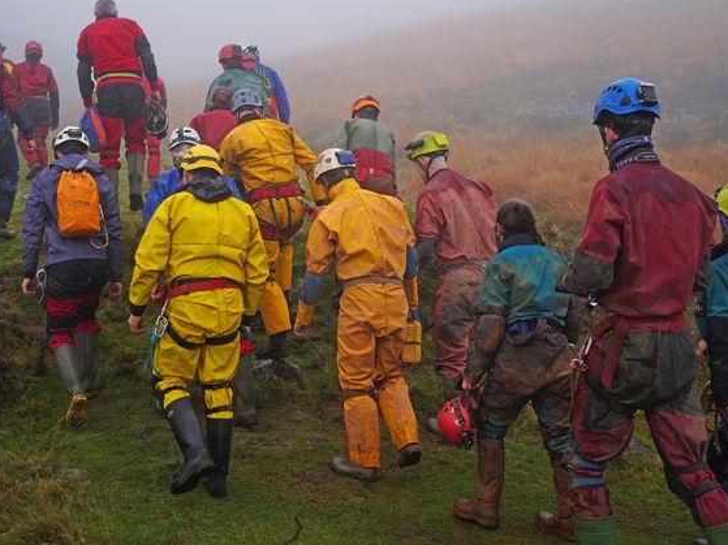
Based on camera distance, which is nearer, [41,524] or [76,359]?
[41,524]

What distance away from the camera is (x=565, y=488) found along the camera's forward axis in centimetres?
423

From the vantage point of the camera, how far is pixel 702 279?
11.4ft

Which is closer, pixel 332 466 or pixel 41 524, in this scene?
pixel 41 524

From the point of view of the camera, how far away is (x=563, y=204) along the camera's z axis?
11.8 metres

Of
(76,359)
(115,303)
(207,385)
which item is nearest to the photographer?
(207,385)

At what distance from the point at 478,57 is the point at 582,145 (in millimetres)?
20217

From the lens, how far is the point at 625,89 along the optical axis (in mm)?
3467

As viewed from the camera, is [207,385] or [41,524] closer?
[41,524]

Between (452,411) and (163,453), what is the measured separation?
2.21m

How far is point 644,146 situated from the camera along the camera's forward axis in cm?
338

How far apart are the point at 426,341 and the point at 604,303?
14.8ft

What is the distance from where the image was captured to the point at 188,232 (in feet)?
15.0

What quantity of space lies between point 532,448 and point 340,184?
293cm

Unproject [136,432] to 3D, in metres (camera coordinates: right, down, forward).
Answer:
(-1.82, 1.28, 5.32)

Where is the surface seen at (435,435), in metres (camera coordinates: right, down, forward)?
(0.66, 1.50, 6.05)

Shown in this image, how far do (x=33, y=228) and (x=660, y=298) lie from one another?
4.91 m

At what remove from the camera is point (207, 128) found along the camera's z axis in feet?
24.6

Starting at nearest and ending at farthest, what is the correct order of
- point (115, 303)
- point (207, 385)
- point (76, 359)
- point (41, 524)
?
point (41, 524) → point (207, 385) → point (76, 359) → point (115, 303)

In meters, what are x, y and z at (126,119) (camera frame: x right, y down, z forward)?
(-3.01, -1.96, 8.47)

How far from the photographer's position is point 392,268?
16.8 feet

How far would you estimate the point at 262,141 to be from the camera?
6.48 m

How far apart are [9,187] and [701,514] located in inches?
330
